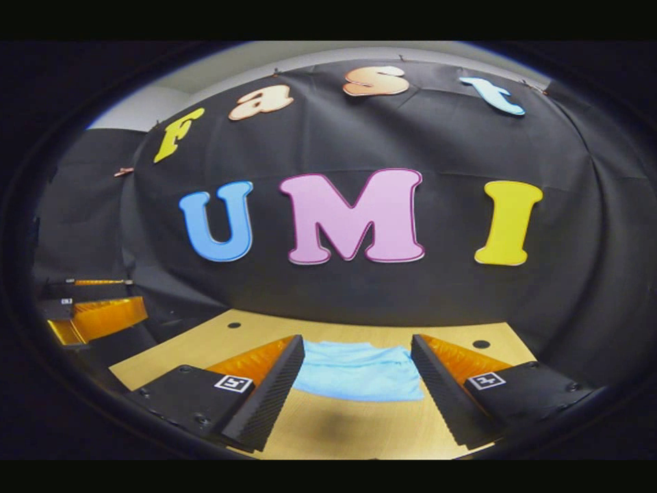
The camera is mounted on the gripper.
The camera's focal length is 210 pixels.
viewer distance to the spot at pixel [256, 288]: 68.4 centimetres.
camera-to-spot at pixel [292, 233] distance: 58.8 centimetres.
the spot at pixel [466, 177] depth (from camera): 44.2 centimetres.
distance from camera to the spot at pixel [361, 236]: 55.0 centimetres.
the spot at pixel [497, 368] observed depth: 5.8 centimetres.
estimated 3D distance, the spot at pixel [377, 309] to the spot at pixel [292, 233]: 37.7 centimetres.
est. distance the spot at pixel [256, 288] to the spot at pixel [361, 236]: 41.6 centimetres.
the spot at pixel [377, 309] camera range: 62.3 centimetres.
